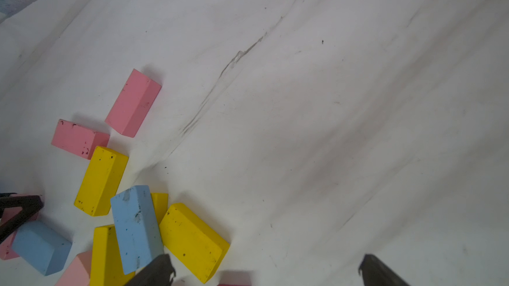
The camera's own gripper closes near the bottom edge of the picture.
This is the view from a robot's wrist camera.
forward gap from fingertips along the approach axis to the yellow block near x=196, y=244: 4.9 cm
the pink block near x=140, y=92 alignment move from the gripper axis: Left: 12.7 cm; up: 5.5 cm
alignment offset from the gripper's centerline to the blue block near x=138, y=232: Left: 10.2 cm; down: 3.2 cm
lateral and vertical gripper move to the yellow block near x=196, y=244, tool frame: Left: 5.6 cm; down: 4.3 cm
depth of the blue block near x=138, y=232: 15.6 cm
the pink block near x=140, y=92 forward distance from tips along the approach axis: 14.0 cm
